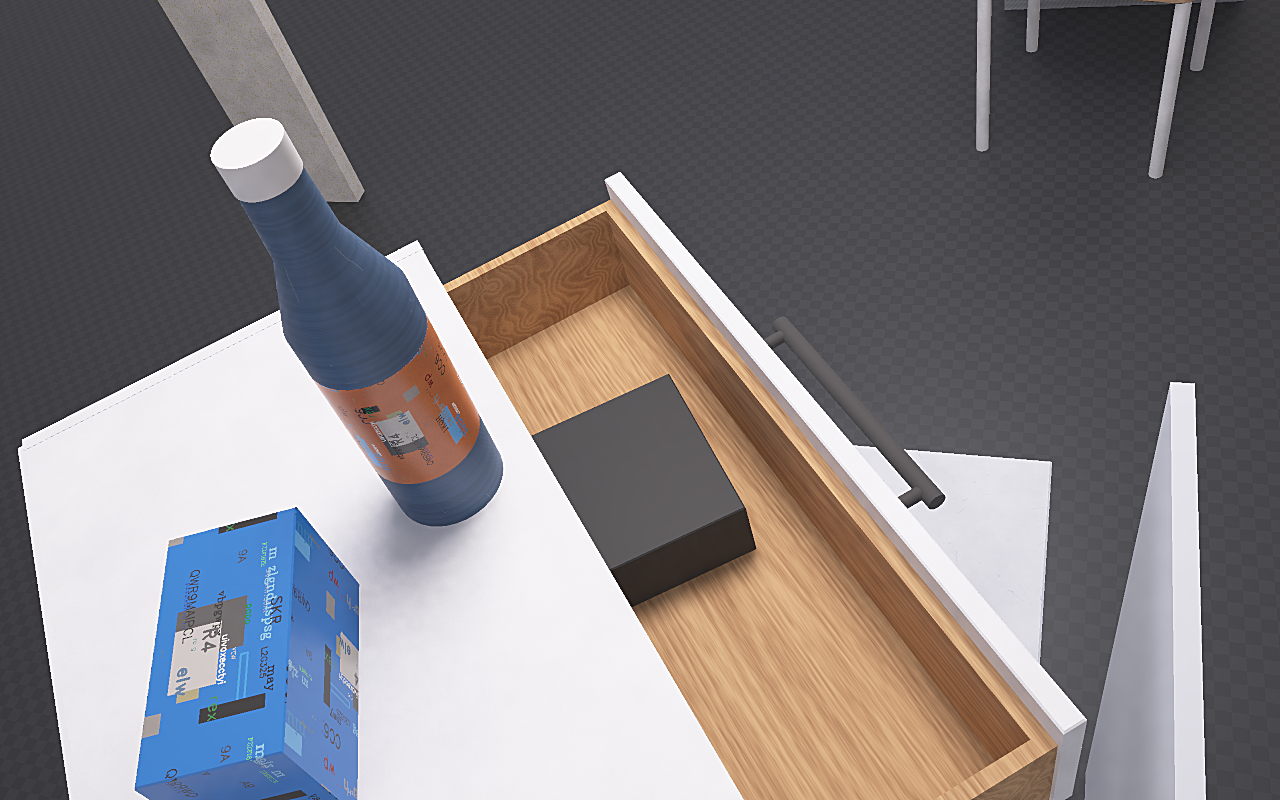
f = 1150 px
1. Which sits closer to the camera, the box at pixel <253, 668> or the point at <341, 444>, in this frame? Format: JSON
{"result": "box at pixel <253, 668>"}
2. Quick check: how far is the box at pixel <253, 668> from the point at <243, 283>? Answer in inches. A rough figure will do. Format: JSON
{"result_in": 104}
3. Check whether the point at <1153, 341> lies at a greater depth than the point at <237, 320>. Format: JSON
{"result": false}
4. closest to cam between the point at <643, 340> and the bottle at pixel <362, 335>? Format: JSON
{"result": "bottle at pixel <362, 335>"}
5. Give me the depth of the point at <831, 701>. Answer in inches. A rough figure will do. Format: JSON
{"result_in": 24}
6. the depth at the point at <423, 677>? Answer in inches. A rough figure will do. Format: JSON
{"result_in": 22}
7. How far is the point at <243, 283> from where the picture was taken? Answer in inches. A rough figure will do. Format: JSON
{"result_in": 116}
